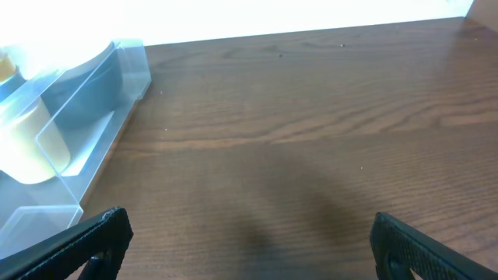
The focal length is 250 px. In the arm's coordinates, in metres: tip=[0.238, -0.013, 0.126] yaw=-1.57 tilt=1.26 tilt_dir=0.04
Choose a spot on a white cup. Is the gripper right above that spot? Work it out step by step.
White cup: pixel (25, 164)
Going straight down, the gripper lands: below the image
Gap right in the image ≈ -0.242 m
Gap up in the image ≈ 0.125 m
Image right, in the arm's axes = (cos(yaw), sin(yaw)) = (cos(-1.57), sin(-1.57)) = (0.001, -1.000)
Image up, in the arm's axes = (-sin(yaw), cos(yaw)) = (1.000, 0.001)
Move = gap right × image right + gap up × image up = -0.242 × (0.001, -1.000) + 0.125 × (1.000, 0.001) = (0.125, 0.242) m
Target = tip + move = (0.238, -0.013) + (0.125, 0.242) = (0.363, 0.229) m
Distance to move = √(0.125² + 0.242²) = 0.272 m
Lined up (within 0.02 m)? 0.272 ≥ 0.02, so no
